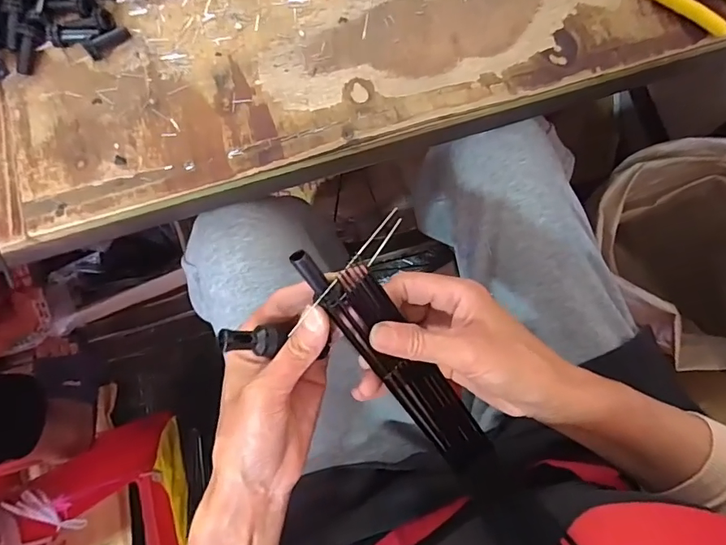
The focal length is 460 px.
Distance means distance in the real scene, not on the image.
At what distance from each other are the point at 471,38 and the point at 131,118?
285 mm

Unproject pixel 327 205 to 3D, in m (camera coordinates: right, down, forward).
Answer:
(-0.079, -0.160, 1.085)

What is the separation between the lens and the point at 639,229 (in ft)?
3.062

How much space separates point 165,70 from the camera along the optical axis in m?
0.384

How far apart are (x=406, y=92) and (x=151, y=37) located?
0.716 ft

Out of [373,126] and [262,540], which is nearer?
[262,540]

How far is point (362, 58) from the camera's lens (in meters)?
0.372

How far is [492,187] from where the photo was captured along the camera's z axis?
40.1 cm

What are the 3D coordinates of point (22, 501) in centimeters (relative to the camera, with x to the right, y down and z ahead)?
(-47.9, 32.2, 72.0)

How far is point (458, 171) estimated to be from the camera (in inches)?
16.71

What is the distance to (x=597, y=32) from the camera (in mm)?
348

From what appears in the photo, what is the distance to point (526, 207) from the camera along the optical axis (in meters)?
0.390

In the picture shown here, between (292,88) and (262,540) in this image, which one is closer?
(262,540)

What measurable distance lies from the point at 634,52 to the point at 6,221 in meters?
0.514

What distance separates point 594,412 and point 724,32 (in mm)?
311

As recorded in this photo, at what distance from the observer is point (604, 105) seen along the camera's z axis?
3.304 feet

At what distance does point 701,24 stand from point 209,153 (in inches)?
15.91

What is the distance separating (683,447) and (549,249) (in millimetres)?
178

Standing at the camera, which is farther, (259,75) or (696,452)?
(259,75)

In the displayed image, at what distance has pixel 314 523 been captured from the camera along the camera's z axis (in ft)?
1.303

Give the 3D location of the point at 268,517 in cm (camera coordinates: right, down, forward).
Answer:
(-5.6, 14.9, 29.7)
